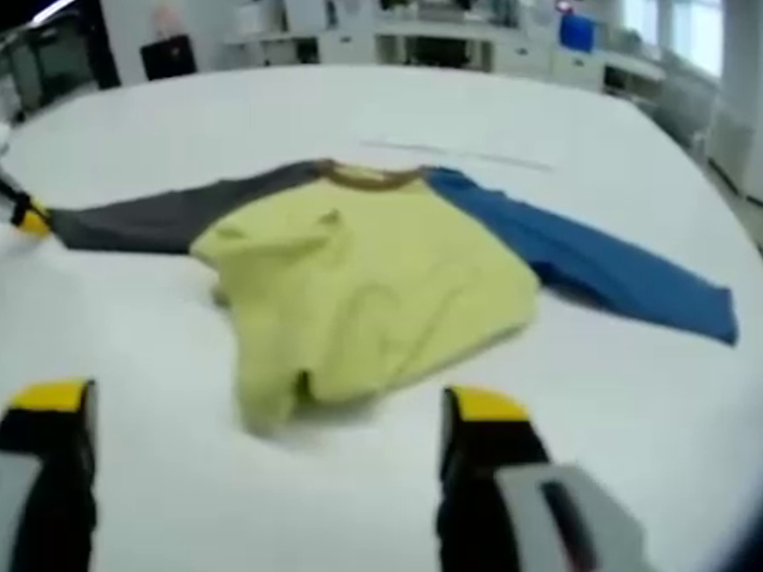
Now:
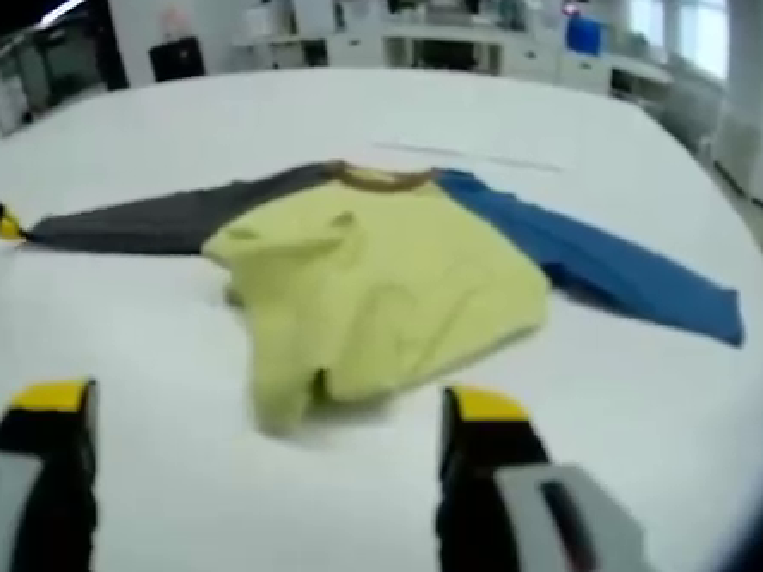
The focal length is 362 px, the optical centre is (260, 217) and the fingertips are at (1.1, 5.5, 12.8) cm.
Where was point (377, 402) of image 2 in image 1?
[361, 404]
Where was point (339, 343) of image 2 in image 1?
[323, 344]
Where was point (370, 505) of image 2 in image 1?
[355, 507]
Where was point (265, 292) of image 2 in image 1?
[250, 292]
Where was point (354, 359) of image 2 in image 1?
[337, 360]
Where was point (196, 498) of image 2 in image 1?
[184, 499]
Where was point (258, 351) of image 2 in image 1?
[243, 351]
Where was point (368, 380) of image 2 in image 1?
[351, 381]
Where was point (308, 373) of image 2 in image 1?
[292, 374]
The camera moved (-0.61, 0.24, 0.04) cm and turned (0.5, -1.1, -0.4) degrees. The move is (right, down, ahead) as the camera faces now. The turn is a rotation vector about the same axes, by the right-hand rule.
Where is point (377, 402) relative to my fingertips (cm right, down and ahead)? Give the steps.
In image 1: (361, 404)
Lens distortion: too large to triangulate
Depth ≈ 19.6 cm
Right of the camera ≈ 7.2 cm
Down from the camera ≈ 11.6 cm
Offset = (right, down, depth) - fingertips = (7.2, 11.6, 19.6) - (1.1, 5.5, 12.8) = (6.1, 6.1, 6.8) cm
Would the fingertips close on that exact spot? no
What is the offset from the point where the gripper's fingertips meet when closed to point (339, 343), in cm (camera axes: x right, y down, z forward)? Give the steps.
In image 1: (323, 344)
Lens distortion: too large to triangulate
Depth ≈ 18.5 cm
Right of the camera ≈ 4.3 cm
Down from the camera ≈ 6.9 cm
Offset = (right, down, depth) - fingertips = (4.3, 6.9, 18.5) - (1.1, 5.5, 12.8) = (3.2, 1.4, 5.7) cm
Would the fingertips close on that exact spot? no
